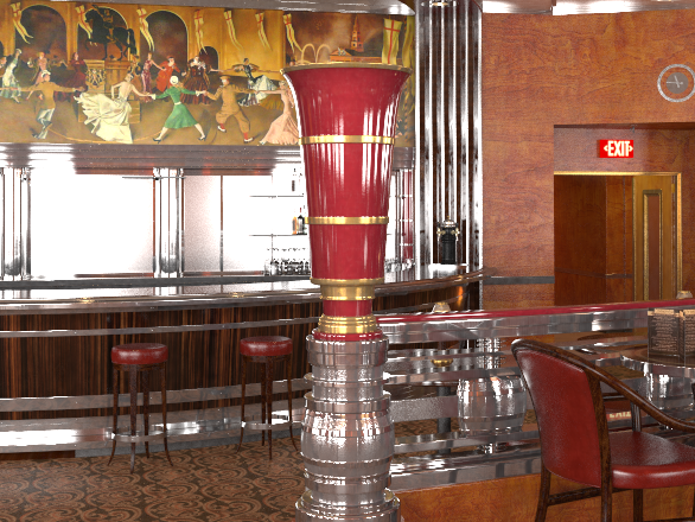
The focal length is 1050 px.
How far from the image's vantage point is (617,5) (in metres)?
10.2

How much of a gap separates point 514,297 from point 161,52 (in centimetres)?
418

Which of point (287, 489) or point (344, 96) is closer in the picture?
point (344, 96)

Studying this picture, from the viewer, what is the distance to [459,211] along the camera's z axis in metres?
10.4

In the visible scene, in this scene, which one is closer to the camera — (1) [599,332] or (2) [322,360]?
(2) [322,360]

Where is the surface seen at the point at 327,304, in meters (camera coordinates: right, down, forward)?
(-0.06, 0.12, 3.03)

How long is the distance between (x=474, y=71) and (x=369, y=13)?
119 cm

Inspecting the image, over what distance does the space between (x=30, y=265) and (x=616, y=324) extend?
736 centimetres

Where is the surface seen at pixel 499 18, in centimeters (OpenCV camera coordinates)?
(152, -241, 1031)

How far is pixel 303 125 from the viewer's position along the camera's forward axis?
117 inches

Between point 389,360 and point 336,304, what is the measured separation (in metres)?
0.49

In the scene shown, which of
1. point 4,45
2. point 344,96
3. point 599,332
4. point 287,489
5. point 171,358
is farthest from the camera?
point 599,332

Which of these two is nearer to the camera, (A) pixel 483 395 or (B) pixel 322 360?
(B) pixel 322 360

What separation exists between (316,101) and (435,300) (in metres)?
6.11

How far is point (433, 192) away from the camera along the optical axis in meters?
10.4

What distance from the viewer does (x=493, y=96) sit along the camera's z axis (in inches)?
407

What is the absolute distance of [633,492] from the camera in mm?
3689

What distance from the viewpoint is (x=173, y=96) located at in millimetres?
9994

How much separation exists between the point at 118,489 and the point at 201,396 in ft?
4.16

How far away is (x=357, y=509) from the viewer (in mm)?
2970

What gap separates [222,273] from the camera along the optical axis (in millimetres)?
10366

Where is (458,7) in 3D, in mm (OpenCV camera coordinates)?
(1066, -2434, 9964)

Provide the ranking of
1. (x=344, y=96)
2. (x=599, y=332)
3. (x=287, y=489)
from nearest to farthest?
(x=344, y=96), (x=287, y=489), (x=599, y=332)
